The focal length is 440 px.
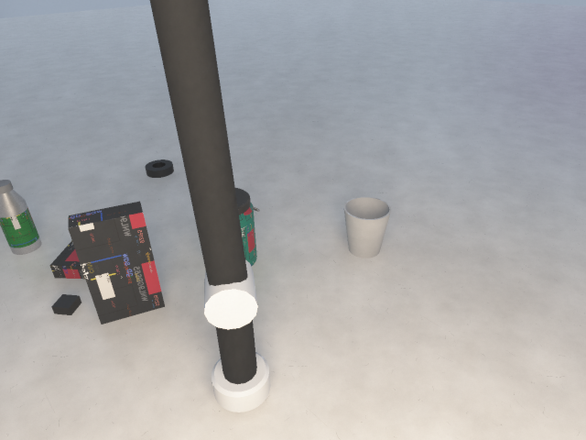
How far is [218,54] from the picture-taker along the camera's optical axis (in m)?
2.34

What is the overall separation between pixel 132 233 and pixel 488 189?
758 millimetres

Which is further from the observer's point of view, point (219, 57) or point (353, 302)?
point (219, 57)

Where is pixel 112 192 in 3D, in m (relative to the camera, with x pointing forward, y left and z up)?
(0.991, 0.411, 0.061)

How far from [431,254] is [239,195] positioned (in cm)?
35.0

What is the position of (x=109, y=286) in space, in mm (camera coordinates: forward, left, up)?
(610, 257, -93)

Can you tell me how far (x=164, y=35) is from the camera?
1.009ft

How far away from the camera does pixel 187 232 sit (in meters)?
0.84

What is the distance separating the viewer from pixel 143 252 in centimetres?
60.6

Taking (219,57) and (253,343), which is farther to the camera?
(219,57)

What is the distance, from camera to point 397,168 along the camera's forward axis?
1070 millimetres

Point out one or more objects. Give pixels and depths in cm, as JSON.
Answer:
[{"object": "bottle", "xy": [16, 221], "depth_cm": 76.0}, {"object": "cup", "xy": [365, 230], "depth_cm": 72.0}, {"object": "box", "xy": [116, 260], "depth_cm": 59.6}, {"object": "block", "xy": [66, 304], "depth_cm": 65.3}]

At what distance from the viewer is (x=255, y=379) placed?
505mm

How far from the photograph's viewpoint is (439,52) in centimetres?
225.5

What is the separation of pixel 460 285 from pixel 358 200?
0.22 metres

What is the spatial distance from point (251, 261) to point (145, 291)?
17.8 centimetres

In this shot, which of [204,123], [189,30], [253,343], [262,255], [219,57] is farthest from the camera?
[219,57]

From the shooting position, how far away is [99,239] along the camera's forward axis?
1.875 feet
